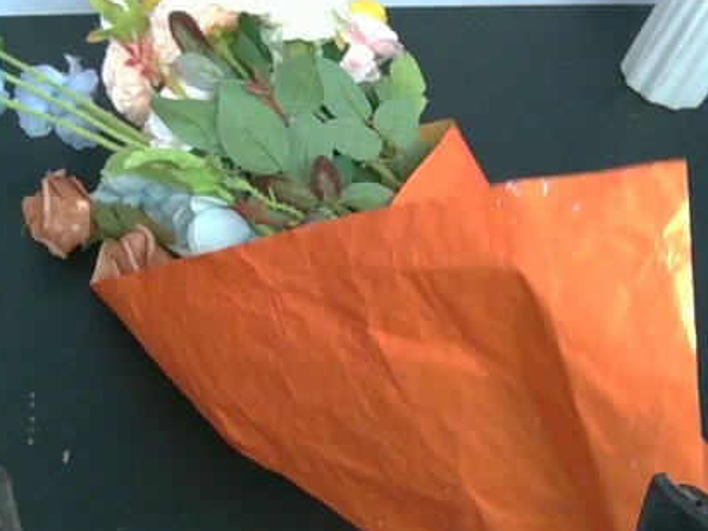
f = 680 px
Which way, left or right, would I slide the gripper in a photo edit to move it toward the bouquet at (524,395)?
Right
To blur out the part of the orange paper at (502,476) for privacy, which half of the image can stay sharp, left or right?
Left
Should a stitched panorama frame go on the right or left edge to reveal more space on the bouquet at (524,395)'s side of the gripper?
Right
If one sentence says the orange paper at (502,476) is not left of centre and another says the orange paper at (502,476) is not right of centre, which sentence is correct, the second or the first?
The first
